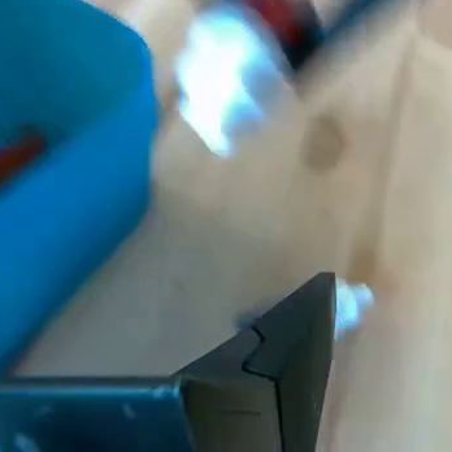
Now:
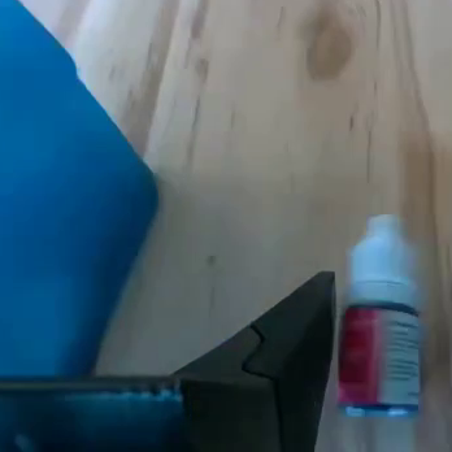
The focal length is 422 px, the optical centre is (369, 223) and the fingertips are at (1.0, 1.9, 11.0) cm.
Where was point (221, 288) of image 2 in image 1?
[173, 313]
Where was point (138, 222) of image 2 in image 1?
[123, 233]
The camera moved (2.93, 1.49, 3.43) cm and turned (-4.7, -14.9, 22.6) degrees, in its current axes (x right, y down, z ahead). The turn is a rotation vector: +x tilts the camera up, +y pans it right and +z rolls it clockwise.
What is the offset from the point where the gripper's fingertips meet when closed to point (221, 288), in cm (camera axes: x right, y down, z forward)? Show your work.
Same point in image 1: (173, 313)
Lens distortion: small
With the camera's turn undone = (173, 313) rotated by (4.7, 14.9, -22.6) degrees = (332, 315)
Disparity in x = 332 - 221 = 111 px
Pixels from centre = 332 - 369 = -37 px
Depth = (focal length * move right - pixels from centre * move ahead) / disparity = (422 * 2.93 - (-37) * 3.43) / 111 = (1236.46 - (-126.91)) / 111 = 1363.37 / 111 = 12.3 cm
Right of the camera = (x - centre x) * depth / focal length = (221 - 369) * 12.3 / 422 = -4.3 cm
Down from the camera = (y - centre y) * depth / focal length = (288 - 223) * 12.3 / 422 = 1.9 cm
From the fingertips = (right, down, depth) - fingertips = (-4.3, 1.9, 12.3) - (1.0, 1.9, 11.0) = (-5.3, 0.0, 1.3) cm
If I closed now, would that point be between the fingertips? no
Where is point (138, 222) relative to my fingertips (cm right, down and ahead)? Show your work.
Same point in image 1: (123, 233)
Lens distortion: small
With the camera's turn undone = (123, 233) rotated by (4.7, 14.9, -22.6) degrees = (265, 264)
Disparity in x = 265 - 138 = 127 px
Pixels from centre = 265 - 369 = -104 px
Depth = (focal length * move right - pixels from centre * move ahead) / disparity = (422 * 2.93 - (-104) * 3.43) / 127 = (1236.46 - (-356.72)) / 127 = 1593.18 / 127 = 12.5 cm
Right of the camera = (x - centre x) * depth / focal length = (138 - 369) * 12.5 / 422 = -6.8 cm
Down from the camera = (y - centre y) * depth / focal length = (222 - 223) * 12.5 / 422 = 0.0 cm
From the fingertips = (right, down, depth) - fingertips = (-6.8, 0.0, 12.5) - (1.0, 1.9, 11.0) = (-7.8, -1.9, 1.5) cm
If I closed now, would that point be between the fingertips? no
